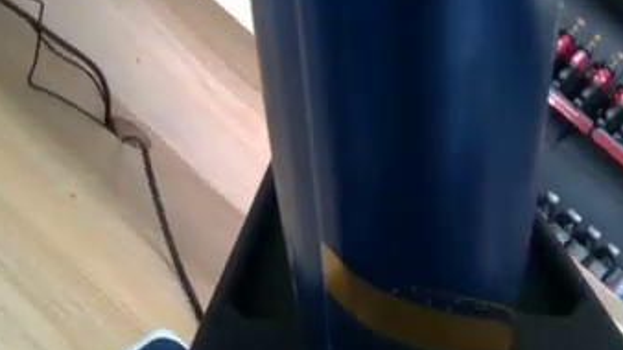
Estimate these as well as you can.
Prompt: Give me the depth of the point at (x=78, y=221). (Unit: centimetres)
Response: 40.9 centimetres or so.

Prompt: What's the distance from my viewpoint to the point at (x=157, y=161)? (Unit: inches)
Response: Its depth is about 21.4 inches.

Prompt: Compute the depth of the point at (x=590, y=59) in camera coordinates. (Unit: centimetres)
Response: The point at (x=590, y=59) sits about 183.3 centimetres away.

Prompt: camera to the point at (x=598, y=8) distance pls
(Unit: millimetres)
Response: Looks like 1851 millimetres.

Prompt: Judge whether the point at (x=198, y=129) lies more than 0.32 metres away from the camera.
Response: yes

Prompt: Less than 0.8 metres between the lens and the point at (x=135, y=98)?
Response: yes

